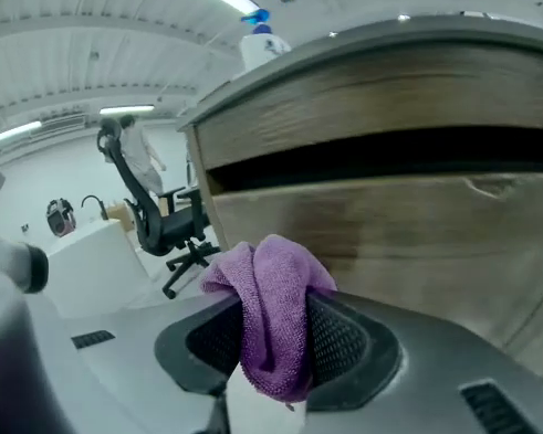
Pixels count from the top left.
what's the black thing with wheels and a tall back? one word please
chair
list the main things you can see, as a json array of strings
["cloth", "gripper", "wooden drawers", "office chair", "bottle", "person", "ceiling lights"]
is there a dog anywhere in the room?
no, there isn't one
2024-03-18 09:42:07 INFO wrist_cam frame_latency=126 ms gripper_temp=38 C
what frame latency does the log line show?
126 ms
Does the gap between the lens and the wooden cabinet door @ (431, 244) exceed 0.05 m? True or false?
true
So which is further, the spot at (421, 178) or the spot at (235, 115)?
The spot at (235, 115) is more distant.
